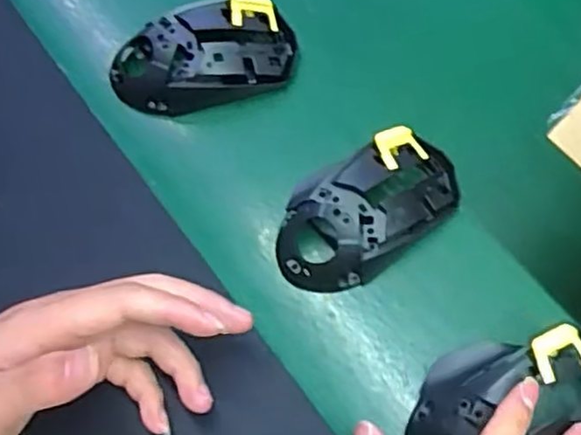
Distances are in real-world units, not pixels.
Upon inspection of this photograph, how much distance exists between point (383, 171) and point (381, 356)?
0.351 ft

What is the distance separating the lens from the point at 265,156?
1.476 ft

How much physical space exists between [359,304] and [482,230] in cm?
9.1

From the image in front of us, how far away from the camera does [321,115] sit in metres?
0.465

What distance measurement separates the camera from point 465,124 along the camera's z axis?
17.86 inches

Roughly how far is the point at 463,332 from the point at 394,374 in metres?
0.047

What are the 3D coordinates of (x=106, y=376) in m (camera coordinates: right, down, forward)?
(-0.091, 0.081, 0.373)

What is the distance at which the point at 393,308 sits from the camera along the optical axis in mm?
404

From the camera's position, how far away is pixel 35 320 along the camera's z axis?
1.064 feet

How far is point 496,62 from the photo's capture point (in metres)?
0.472

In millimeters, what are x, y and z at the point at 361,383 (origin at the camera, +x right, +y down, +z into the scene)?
(40, 93, 389)

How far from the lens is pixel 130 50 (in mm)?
476

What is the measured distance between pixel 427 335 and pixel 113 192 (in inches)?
8.31

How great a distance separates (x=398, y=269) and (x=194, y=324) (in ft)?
0.452

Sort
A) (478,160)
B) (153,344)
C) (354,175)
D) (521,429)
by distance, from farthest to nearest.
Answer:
(478,160), (354,175), (153,344), (521,429)

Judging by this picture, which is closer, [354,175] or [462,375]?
[462,375]

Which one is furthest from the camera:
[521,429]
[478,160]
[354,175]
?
[478,160]

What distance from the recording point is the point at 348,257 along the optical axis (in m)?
0.393

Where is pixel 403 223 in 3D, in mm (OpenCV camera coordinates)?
(65, 3, 395)

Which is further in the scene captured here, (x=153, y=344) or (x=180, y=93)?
(x=180, y=93)

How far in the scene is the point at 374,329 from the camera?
0.400 m

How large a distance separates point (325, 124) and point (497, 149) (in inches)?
4.53

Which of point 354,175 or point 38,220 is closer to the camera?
point 354,175
